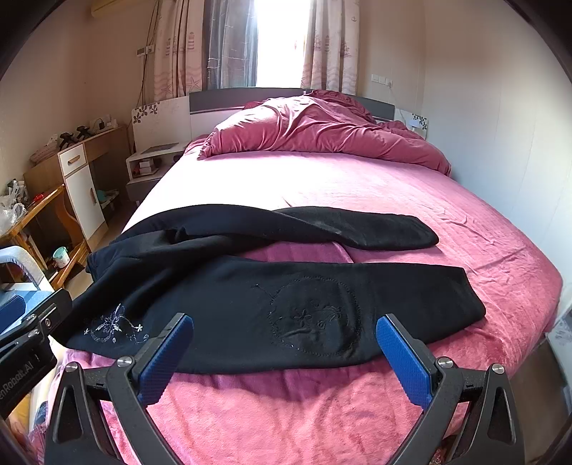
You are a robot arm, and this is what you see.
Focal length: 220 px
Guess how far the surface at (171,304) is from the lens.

Roughly 12.2 inches.

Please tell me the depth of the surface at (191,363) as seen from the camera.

Roughly 9.9 inches.

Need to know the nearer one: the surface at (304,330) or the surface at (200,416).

The surface at (200,416).

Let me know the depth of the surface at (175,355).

Roughly 3.5 inches.

